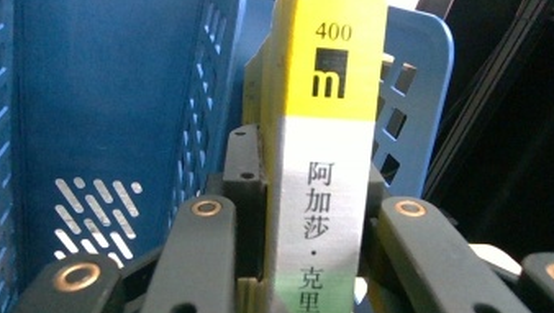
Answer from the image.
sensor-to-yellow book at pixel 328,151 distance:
7.2 cm
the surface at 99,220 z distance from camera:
22.0 cm
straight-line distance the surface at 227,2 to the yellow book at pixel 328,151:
8.0 cm
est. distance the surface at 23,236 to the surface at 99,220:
4.2 cm
